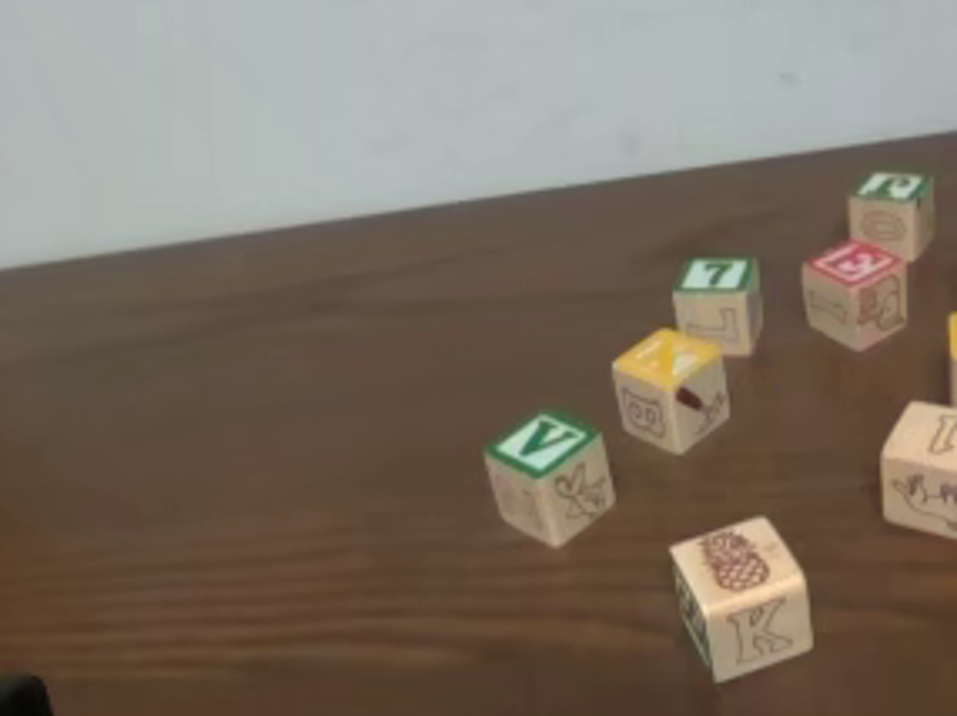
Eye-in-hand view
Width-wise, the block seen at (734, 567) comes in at 3.4 cm.
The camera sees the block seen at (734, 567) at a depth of 30.2 cm.
